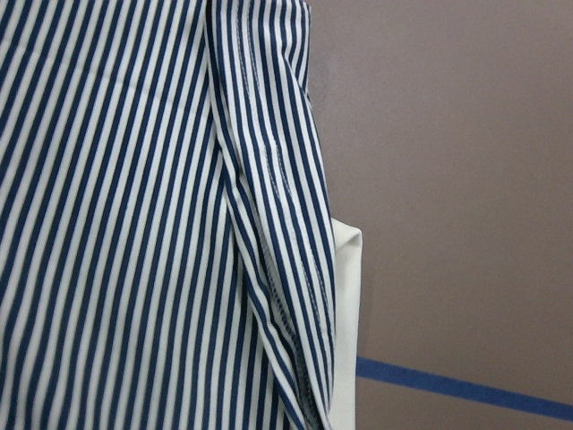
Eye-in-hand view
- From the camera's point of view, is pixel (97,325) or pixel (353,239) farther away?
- pixel (353,239)
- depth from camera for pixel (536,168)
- 0.310 metres
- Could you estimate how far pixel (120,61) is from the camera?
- 0.192 metres
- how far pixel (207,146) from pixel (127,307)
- 0.082 metres
